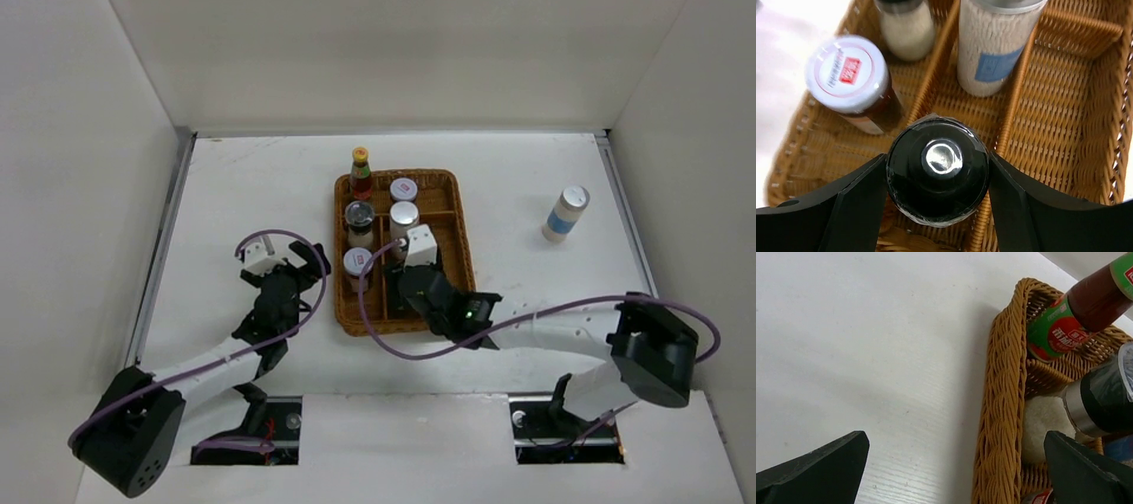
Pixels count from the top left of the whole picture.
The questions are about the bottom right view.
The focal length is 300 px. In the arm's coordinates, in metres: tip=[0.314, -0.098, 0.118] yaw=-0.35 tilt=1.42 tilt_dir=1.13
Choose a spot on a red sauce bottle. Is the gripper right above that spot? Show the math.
Red sauce bottle: at (1095, 295)
Going straight down, the gripper lands at: (886, 486)
Error right in the picture ≈ 0.131 m
Error up in the picture ≈ 0.162 m
Picture right, in the arm's axes = (cos(yaw), sin(yaw)) = (cos(-0.35), sin(-0.35)) = (0.939, -0.343)
Picture up, in the arm's axes = (-sin(yaw), cos(yaw)) = (0.343, 0.939)
Move = error right × picture right + error up × picture up = 0.131 × (0.939, -0.343) + 0.162 × (0.343, 0.939) = (0.179, 0.107) m
New position = tip + move = (0.314, -0.098) + (0.179, 0.107) = (0.493, 0.009) m
Length of the move = √(0.179² + 0.107²) = 0.209 m
Lined up (within 0.02 m)? 0.209 ≥ 0.02, so no
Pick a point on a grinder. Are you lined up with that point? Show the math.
Grinder: at (1118, 396)
Going straight down, the gripper lands at: (886, 486)
Error right in the picture ≈ 0.107 m
Error up in the picture ≈ 0.043 m
Picture right, in the arm's axes = (cos(yaw), sin(yaw)) = (cos(-0.35), sin(-0.35)) = (0.939, -0.343)
Picture up, in the arm's axes = (-sin(yaw), cos(yaw)) = (0.343, 0.939)
Move = error right × picture right + error up × picture up = 0.107 × (0.939, -0.343) + 0.043 × (0.343, 0.939) = (0.115, 0.004) m
New position = tip + move = (0.314, -0.098) + (0.115, 0.004) = (0.429, -0.094) m
Length of the move = √(0.115² + 0.004²) = 0.115 m
Lined up (within 0.02 m)? 0.115 ≥ 0.02, so no
